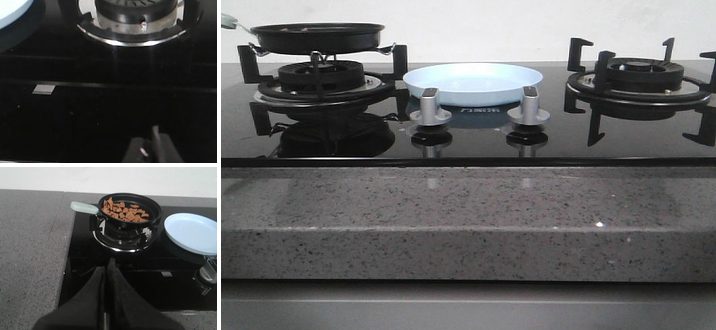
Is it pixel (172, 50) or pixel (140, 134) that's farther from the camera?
pixel (172, 50)
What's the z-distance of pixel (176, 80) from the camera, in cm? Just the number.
32.5
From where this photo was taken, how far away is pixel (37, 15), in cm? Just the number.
42.4
